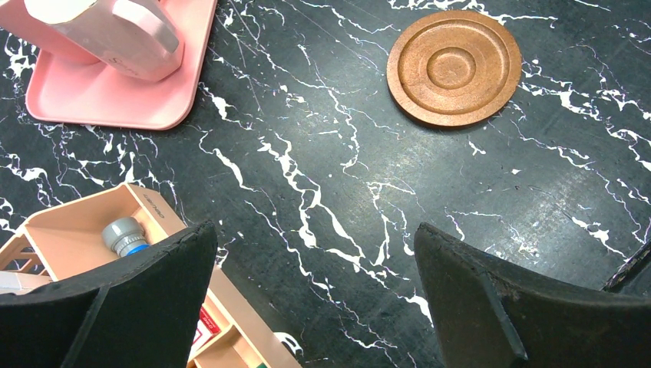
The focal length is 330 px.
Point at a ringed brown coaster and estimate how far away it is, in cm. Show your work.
Pixel: (455, 59)
Edges: (388, 68), (520, 68)
Apparent size = 520 - 388 = 132 px
Real size ≈ 10.8 cm
Depth = focal length · real size / apparent size = 330 · 10.8 / 132 = 27.0 cm
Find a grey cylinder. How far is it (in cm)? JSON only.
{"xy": [123, 234], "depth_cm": 29.9}
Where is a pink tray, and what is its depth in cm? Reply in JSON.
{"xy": [77, 93], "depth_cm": 38.0}
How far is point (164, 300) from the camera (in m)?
0.10
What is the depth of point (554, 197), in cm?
25.4
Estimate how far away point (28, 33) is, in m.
0.31
